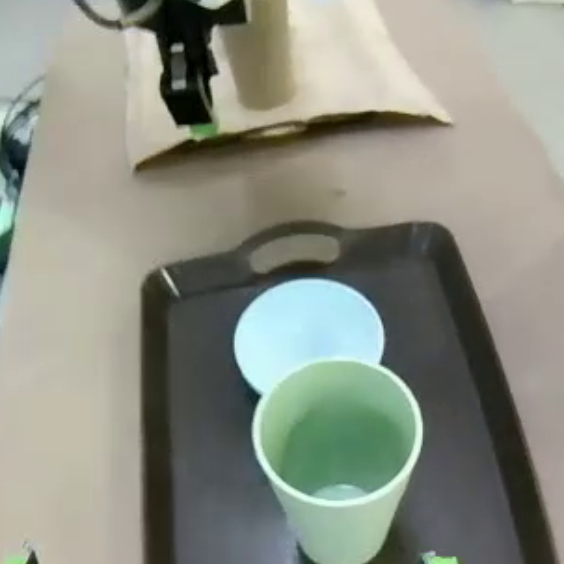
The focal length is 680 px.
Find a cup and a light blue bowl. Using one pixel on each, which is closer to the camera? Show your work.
Cup: at (337, 427), depth ≈ 40.9 cm
Light blue bowl: at (306, 321), depth ≈ 51.5 cm
Compare the depths: 40.9 < 51.5
Closer to the camera: cup
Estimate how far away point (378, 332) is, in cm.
49.7
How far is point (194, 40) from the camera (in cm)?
43.9
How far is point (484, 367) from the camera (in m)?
0.51
